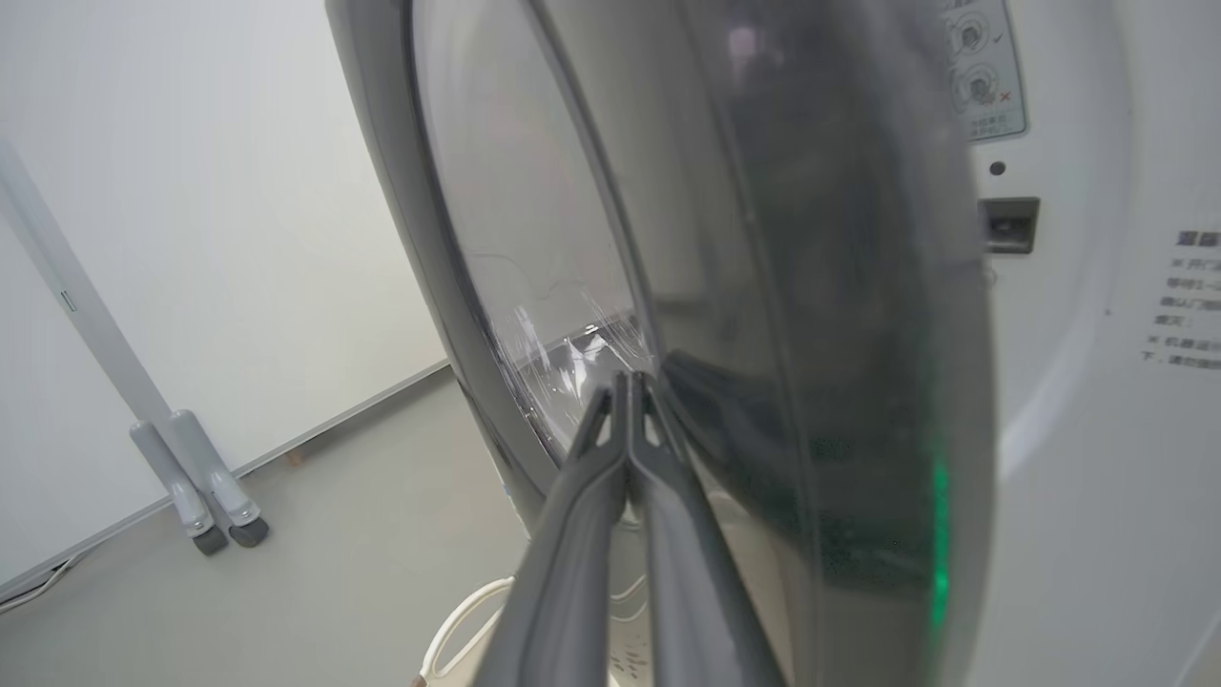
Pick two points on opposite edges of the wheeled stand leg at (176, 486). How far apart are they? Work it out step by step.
True size ≈ 29.2 cm
Edges: (138, 422), (215, 550)
Size in pixels = √((215 - 138)² + (550 - 422)²) = 149 px
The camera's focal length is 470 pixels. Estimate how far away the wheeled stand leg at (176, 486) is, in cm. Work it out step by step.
Distance from the camera = focal length · true size / size in pixels = 470 · 29.2 / 149 = 92.1 cm
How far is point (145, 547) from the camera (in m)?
0.997
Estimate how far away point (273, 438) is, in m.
1.035
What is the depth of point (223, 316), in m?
0.916
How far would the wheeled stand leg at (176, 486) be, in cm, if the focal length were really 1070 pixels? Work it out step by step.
Distance from the camera = focal length · true size / size in pixels = 1070 · 29.2 / 149 = 209.7 cm
